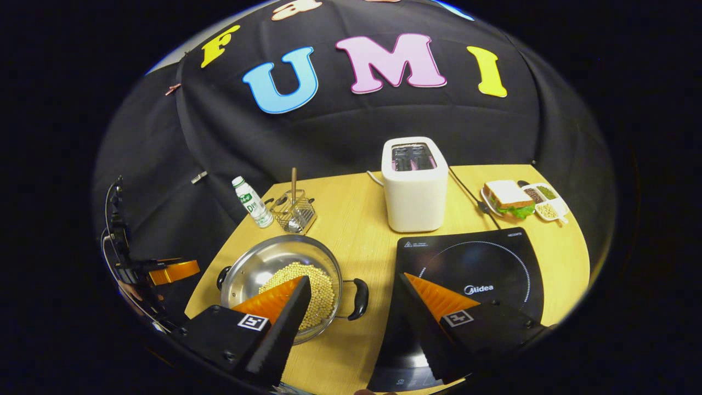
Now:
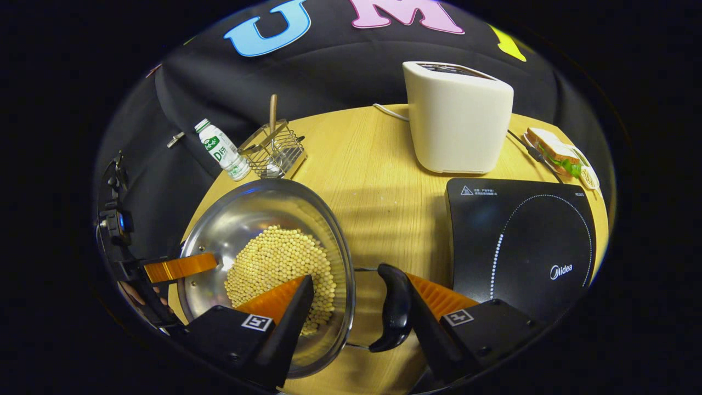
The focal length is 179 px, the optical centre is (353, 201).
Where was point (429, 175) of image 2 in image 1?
[395, 233]
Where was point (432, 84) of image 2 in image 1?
[391, 182]
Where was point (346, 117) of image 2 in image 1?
[346, 183]
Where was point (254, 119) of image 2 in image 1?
[270, 173]
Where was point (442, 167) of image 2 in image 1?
[402, 229]
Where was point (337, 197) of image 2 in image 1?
[337, 248]
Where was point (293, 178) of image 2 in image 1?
[307, 233]
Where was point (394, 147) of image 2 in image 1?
[376, 211]
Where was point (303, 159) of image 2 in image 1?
[314, 219]
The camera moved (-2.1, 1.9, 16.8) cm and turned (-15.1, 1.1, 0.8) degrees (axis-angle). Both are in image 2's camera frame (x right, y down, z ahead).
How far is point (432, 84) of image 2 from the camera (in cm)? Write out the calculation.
In image 1: (391, 182)
Lens distortion: too large to triangulate
Depth by eye ≈ 13.3 cm
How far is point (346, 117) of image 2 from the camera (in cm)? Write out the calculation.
In image 1: (346, 183)
Lens distortion: too large to triangulate
Depth by eye ≈ 44.0 cm
